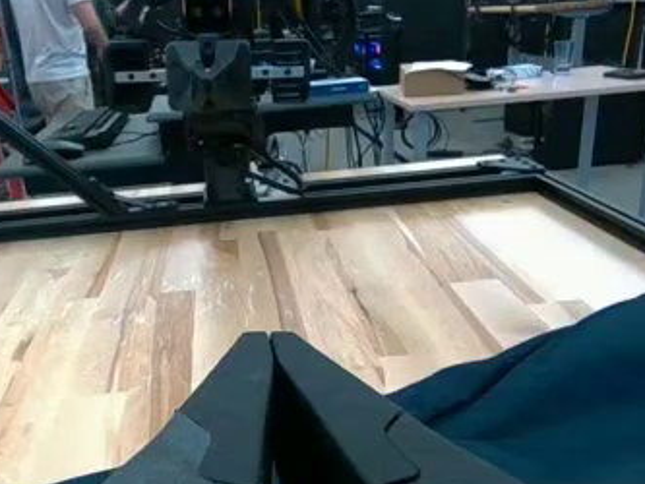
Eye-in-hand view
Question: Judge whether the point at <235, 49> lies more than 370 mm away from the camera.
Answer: yes

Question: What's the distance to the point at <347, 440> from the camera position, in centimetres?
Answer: About 6.8 cm from the camera.

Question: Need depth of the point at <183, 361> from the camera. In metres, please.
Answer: It's 0.450 m away.

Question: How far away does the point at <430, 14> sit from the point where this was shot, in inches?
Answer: 233.9 in, roughly.

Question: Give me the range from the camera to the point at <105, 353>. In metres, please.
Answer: Close to 0.460 m.

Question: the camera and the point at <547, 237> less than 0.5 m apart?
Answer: no

